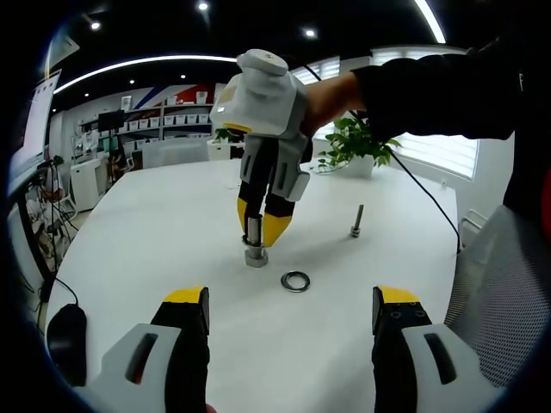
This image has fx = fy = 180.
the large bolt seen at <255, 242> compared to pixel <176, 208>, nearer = large bolt seen at <255, 242>
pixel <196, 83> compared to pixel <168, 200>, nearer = pixel <168, 200>
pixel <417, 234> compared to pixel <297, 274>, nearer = pixel <297, 274>
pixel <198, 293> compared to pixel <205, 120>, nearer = pixel <198, 293>
